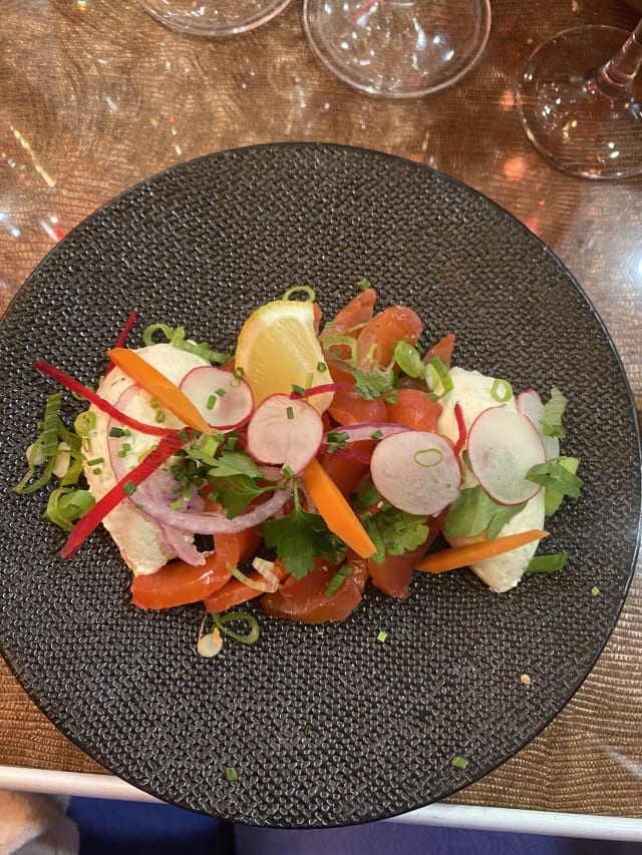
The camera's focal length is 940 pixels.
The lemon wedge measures 3.3 cm across.
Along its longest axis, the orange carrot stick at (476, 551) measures 5.6 cm.
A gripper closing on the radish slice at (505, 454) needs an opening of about 3.0 cm.
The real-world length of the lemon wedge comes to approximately 5.0 cm.
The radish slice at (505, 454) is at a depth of 38.2 cm.
